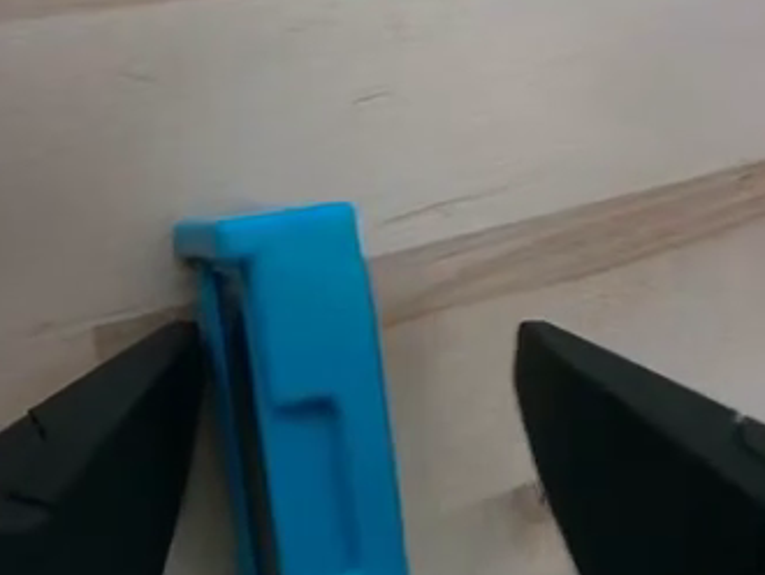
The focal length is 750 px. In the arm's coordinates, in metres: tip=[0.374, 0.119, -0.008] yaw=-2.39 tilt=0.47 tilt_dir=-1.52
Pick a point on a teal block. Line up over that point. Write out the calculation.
Teal block: pixel (297, 406)
Going straight down, the gripper lands at: (342, 341)
Error right in the image ~ -0.015 m
Error up in the image ~ -0.004 m
Image right, in the arm's axes = (cos(yaw), sin(yaw)) = (cos(-2.39), sin(-2.39)) = (-0.731, -0.683)
Image up, in the arm's axes = (-sin(yaw), cos(yaw)) = (0.683, -0.731)
Move = error right * image right + error up * image up = -0.015 * (-0.731, -0.683) + (-0.004) * (0.683, -0.731) = (0.008, 0.013) m
Target = tip + move = (0.374, 0.119) + (0.008, 0.013) = (0.382, 0.132) m
Length of the move = sqrt(0.008**2 + 0.013**2) = 0.015 m
Already lined up (within 0.02 m)? 0.015 < 0.02, so yes
